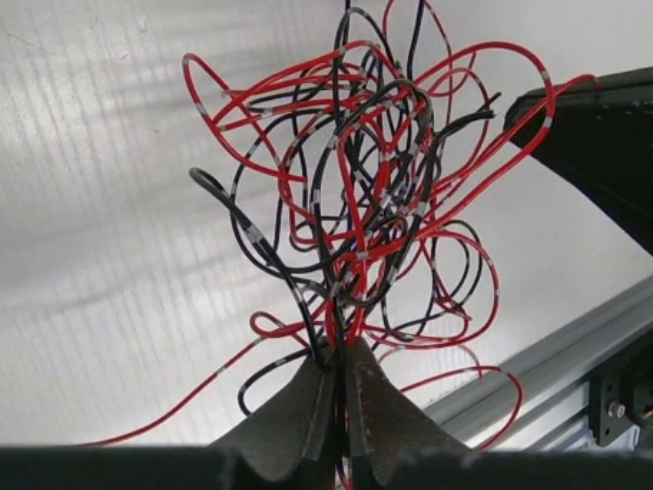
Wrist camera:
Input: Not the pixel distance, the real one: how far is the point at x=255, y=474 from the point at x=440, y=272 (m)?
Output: About 0.263 metres
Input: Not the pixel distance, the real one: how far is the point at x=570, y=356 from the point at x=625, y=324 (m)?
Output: About 0.065 metres
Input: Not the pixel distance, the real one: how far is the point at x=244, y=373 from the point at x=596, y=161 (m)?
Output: About 0.163 metres
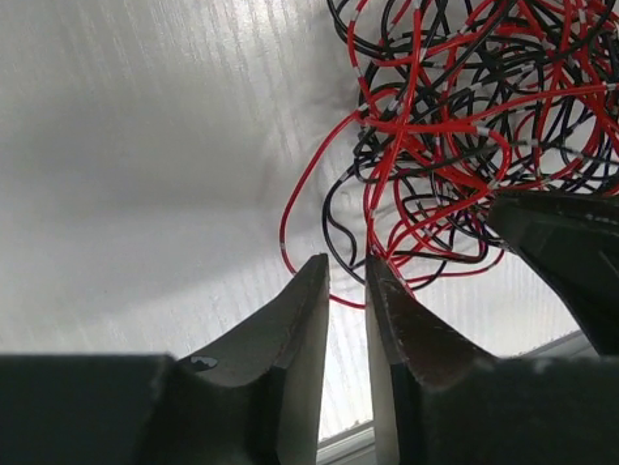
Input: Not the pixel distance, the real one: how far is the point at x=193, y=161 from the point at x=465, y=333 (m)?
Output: About 0.135 metres
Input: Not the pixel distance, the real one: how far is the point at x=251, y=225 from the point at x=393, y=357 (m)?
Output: About 0.095 metres
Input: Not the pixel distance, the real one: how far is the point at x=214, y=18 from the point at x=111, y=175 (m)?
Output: About 0.052 metres
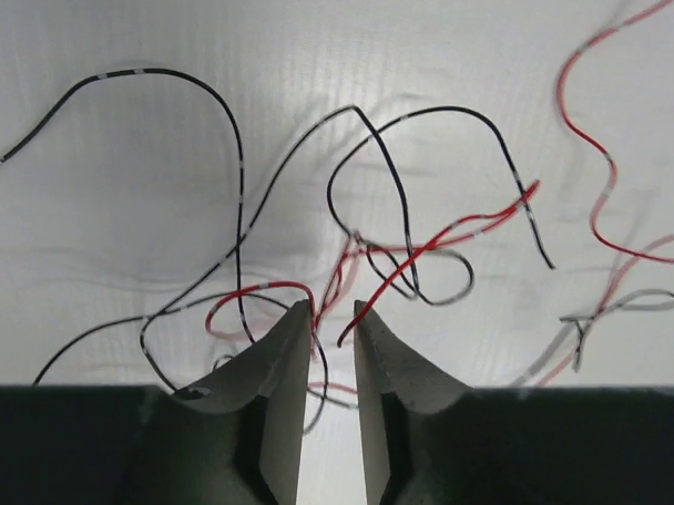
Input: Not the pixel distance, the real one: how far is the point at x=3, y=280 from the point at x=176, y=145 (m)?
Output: About 0.080 metres
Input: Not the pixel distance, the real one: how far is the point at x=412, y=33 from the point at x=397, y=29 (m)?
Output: About 0.006 metres
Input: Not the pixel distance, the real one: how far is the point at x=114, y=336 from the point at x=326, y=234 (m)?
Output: About 0.093 metres
